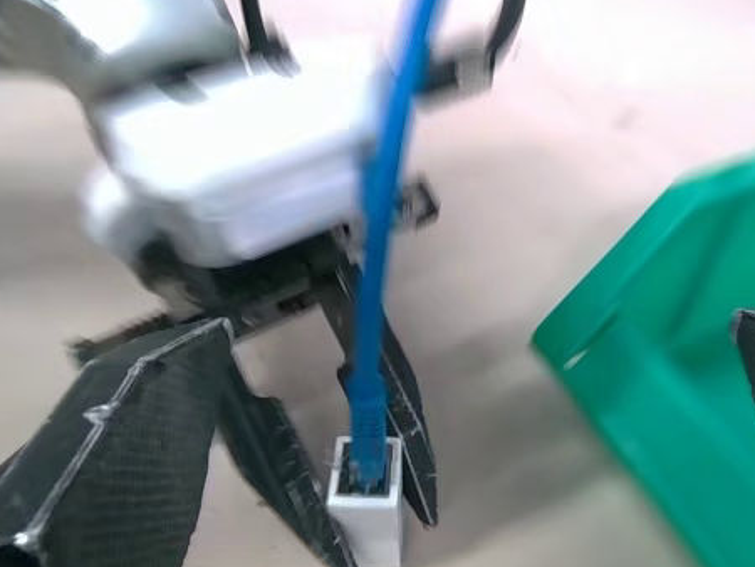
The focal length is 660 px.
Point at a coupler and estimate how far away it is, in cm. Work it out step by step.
Location: (364, 514)
Edge pixels: (326, 504), (400, 504)
Apparent size = 400 - 326 = 74 px
True size ≈ 1.7 cm
Distance from the camera = focal length · true size / apparent size = 660 · 1.7 / 74 = 15.2 cm
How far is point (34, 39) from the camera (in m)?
0.167
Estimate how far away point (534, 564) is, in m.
0.183
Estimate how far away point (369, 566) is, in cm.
17.4
